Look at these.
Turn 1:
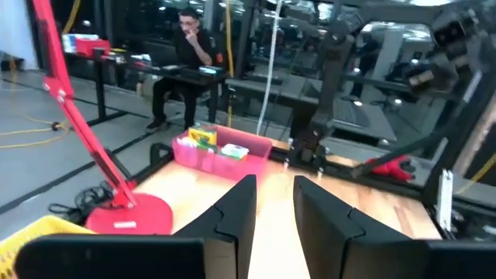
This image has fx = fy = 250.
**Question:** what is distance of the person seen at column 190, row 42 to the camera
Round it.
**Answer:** 232 cm

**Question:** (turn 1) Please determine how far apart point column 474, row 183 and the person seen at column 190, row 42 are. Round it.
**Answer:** 376 cm

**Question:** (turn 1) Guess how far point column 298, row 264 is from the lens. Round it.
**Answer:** 46 cm

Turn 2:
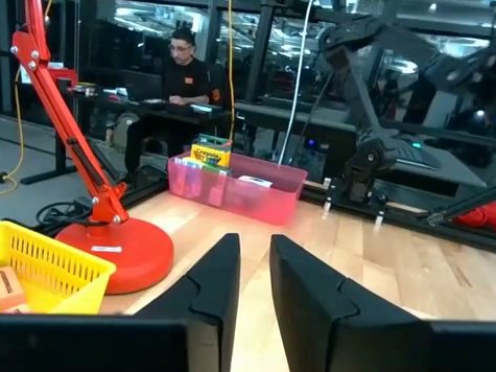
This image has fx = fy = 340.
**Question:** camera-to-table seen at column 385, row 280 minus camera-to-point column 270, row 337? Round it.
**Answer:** 16 cm

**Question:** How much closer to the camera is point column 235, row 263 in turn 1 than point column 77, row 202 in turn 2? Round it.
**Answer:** 39 cm

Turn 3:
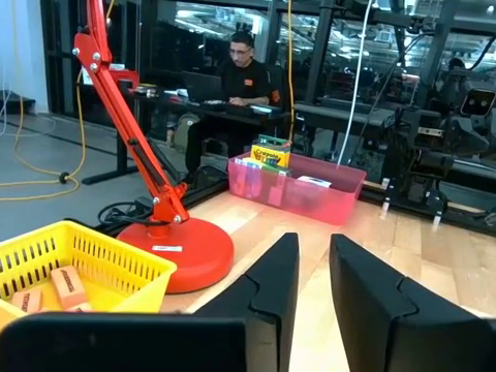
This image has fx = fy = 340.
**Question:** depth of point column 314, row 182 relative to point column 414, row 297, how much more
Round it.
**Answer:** 66 cm

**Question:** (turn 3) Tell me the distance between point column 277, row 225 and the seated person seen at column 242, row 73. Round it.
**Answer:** 205 cm

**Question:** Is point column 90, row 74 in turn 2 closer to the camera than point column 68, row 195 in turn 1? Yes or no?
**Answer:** No

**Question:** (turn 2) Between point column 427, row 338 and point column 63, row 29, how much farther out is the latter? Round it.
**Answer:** 328 cm

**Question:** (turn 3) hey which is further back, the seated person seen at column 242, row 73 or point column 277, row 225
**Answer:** The seated person seen at column 242, row 73

